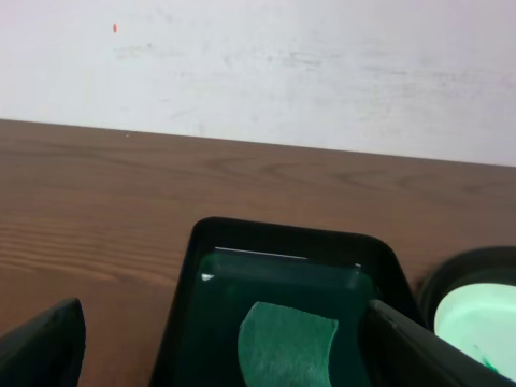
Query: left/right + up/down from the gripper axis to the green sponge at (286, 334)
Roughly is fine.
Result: right: 5 centimetres; down: 13 centimetres
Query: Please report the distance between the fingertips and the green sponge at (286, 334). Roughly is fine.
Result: 17 centimetres
